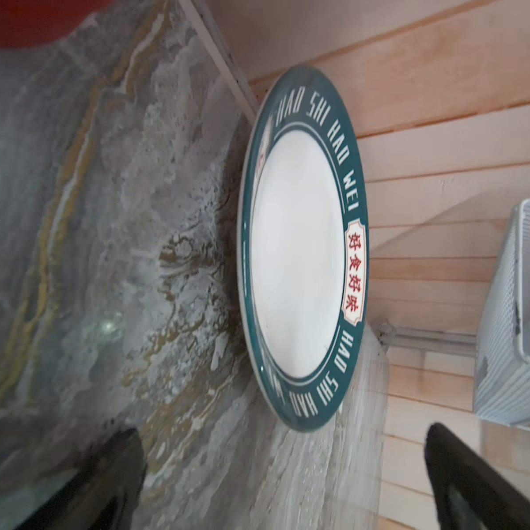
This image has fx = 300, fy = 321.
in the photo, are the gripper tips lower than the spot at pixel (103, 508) No.
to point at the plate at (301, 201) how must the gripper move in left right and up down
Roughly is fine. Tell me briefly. 0.01 meters to the right and 0.04 meters up, roughly.
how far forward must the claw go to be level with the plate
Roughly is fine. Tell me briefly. 0.12 meters.
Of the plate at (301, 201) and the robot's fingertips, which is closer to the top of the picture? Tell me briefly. The plate at (301, 201) is closer to the top edge than the robot's fingertips.
